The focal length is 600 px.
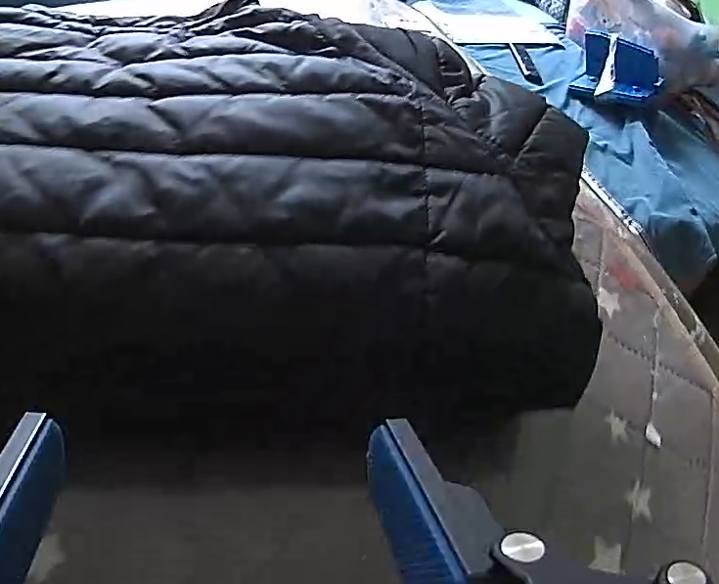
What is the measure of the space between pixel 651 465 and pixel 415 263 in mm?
177

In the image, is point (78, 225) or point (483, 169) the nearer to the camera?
point (78, 225)

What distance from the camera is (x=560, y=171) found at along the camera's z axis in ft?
0.926

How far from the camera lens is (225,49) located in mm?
290

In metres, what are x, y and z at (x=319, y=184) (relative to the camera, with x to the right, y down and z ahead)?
(-0.015, -0.042, 0.233)

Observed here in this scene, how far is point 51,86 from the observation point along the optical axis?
9.43 inches

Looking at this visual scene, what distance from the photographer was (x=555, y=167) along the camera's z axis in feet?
0.924

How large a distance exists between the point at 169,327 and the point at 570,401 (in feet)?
0.590

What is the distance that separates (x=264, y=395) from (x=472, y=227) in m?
0.108

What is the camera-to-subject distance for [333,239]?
0.225 metres

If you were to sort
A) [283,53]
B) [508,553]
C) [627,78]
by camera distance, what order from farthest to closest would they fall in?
[627,78], [283,53], [508,553]

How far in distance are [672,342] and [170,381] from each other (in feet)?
0.970

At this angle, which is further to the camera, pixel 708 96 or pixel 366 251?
pixel 708 96

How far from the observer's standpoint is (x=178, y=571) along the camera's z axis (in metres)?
0.204

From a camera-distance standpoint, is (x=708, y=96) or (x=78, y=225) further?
(x=708, y=96)

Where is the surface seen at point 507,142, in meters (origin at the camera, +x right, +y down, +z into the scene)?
(0.075, -0.071, 0.281)

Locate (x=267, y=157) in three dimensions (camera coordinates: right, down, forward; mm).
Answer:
(-37, -55, 237)

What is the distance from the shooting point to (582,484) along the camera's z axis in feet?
0.872

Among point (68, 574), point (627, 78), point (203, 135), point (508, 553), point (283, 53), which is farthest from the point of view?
point (627, 78)

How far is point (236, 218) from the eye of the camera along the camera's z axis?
0.710ft

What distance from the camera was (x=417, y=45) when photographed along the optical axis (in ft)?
1.029

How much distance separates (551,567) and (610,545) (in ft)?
0.696

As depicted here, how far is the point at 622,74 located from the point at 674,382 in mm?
956
